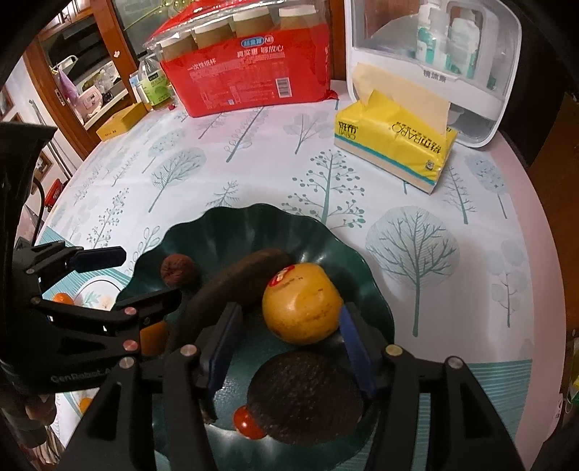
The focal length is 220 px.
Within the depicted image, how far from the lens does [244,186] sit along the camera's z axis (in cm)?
24.0

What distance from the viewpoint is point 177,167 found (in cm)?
28.2

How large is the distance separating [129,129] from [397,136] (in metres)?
0.652

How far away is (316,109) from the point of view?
31.0cm

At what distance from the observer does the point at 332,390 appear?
92mm

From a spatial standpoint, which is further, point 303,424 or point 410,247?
point 410,247

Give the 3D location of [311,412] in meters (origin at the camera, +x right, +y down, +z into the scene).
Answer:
(0.010, 0.079, 0.086)

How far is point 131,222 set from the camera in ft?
0.802

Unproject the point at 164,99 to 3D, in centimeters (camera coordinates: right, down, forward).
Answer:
(-34.0, -40.2, 42.2)

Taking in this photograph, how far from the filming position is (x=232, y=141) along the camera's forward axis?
28.9cm

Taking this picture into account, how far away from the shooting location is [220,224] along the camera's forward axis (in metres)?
0.191

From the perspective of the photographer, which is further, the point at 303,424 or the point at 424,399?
the point at 424,399

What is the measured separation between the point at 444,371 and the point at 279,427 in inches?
3.19

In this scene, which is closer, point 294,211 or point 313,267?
point 313,267

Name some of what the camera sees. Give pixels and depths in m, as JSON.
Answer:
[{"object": "dark green wavy bowl", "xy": [231, 232], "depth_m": 0.190}, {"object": "red sticker", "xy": [281, 276], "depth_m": 0.133}, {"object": "small red tomato", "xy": [248, 422], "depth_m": 0.108}, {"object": "avocado", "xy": [305, 395], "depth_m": 0.090}, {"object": "wrinkled brown fruit", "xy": [178, 271], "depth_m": 0.165}, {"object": "long dark fruit", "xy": [239, 286], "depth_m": 0.146}]

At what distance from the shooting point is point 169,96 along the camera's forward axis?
42.2 centimetres

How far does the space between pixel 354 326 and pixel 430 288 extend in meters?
0.113

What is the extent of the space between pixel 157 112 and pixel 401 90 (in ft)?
1.940
